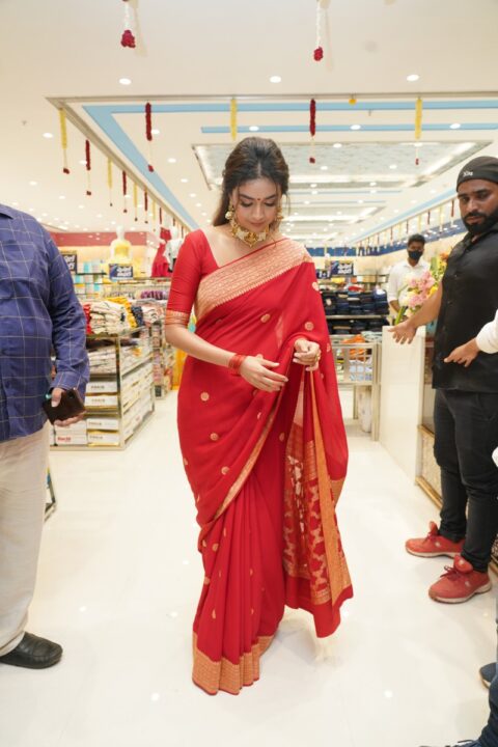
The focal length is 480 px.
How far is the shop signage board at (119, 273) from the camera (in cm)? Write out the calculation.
Edge pixels: (108, 272), (133, 272)
Real size ≈ 32.0 cm
Size in pixels = 133 − 108 = 25 px
Distance from the camera = focal length × real size ÷ size in pixels = 480 × 32.0 ÷ 25 = 614.4 cm
